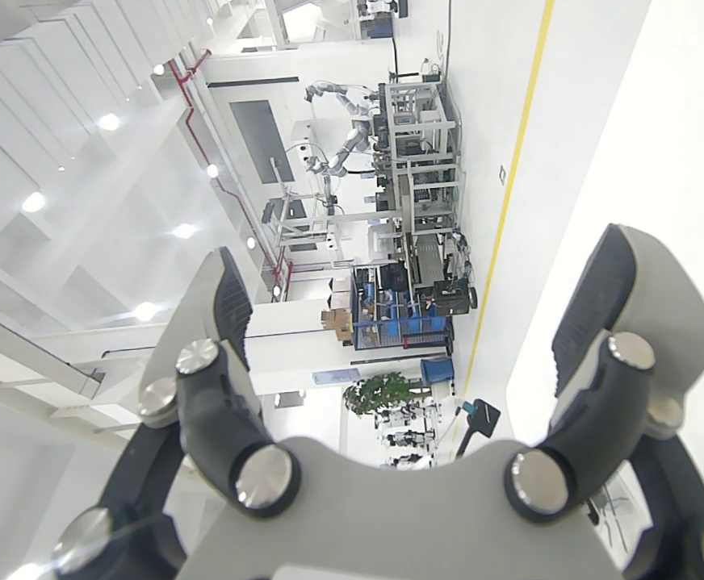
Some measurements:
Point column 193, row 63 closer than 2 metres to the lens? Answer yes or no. no
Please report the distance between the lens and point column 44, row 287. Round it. approximately 403 centimetres
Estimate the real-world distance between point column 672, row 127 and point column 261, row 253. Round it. approximately 687 centimetres
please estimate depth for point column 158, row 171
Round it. approximately 491 centimetres
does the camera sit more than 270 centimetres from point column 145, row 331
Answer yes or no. yes
